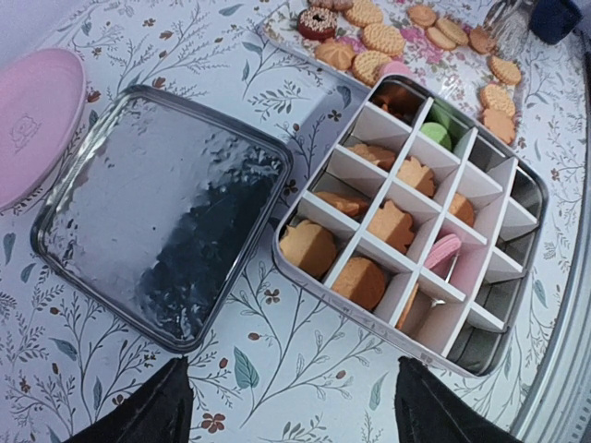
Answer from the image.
If you ran np.fliplr on the photo, which side would the pink plate at (x=43, y=85) appear on, left or right?
Right.
Setting something down next to the lid at (x=154, y=217) but not between the pink cookie at (x=448, y=245) and the lid at (x=154, y=217), which side of the lid at (x=154, y=217) should it go, right or left?
Left.
If this photo were rotated 90 degrees clockwise, would the pink cookie at (x=448, y=245) be below or above the lid at (x=154, y=217)?
Below.
